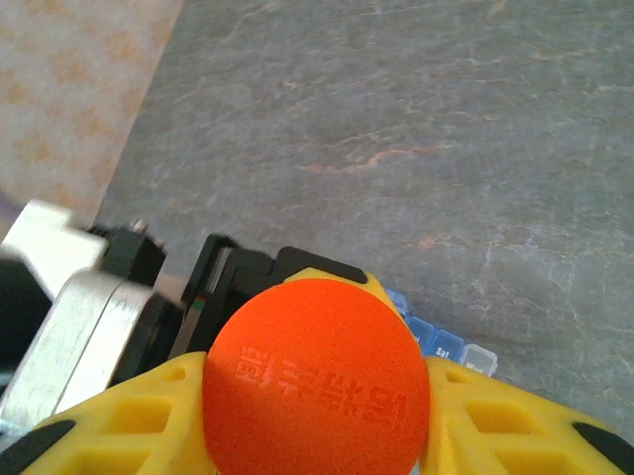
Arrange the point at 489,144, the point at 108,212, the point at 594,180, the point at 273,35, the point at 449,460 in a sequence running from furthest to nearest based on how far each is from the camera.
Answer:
the point at 108,212
the point at 273,35
the point at 489,144
the point at 594,180
the point at 449,460

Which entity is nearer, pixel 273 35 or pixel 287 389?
pixel 287 389

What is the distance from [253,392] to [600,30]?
0.45 meters

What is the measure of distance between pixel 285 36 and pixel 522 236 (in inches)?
15.88

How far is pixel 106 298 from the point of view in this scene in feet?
0.34

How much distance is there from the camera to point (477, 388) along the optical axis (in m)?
0.07

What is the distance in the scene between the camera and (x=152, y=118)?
0.64m

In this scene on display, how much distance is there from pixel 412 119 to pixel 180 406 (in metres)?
0.41

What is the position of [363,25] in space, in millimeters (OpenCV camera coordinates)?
(52, -260, 478)

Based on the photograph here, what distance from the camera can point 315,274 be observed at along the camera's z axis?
0.528ft

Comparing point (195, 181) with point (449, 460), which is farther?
point (195, 181)

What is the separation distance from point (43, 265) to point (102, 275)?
0.02 m

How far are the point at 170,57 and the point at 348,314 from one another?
69.3 cm

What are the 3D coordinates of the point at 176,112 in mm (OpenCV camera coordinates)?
(-230, -195, 614)

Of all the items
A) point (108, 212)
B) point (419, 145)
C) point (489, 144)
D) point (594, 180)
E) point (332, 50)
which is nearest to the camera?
point (594, 180)

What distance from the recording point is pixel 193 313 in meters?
0.17

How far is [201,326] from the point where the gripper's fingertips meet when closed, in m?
0.08

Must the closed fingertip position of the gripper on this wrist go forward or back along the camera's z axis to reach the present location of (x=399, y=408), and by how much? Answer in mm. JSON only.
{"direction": "back", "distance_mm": 18}

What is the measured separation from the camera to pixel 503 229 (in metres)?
0.37

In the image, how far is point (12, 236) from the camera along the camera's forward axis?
116 millimetres

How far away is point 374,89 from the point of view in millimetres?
455

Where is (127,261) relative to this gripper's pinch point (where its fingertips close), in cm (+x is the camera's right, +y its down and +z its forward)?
(-5.9, -2.7, 2.3)

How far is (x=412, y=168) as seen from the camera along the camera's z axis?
1.370ft

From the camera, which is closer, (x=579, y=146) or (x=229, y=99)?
(x=579, y=146)

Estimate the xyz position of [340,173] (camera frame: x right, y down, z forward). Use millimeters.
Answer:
(23, -72, 458)

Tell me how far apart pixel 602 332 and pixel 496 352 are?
3.35 inches

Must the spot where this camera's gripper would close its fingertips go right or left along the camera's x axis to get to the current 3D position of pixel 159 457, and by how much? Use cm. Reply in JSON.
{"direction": "left", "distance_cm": 2.4}
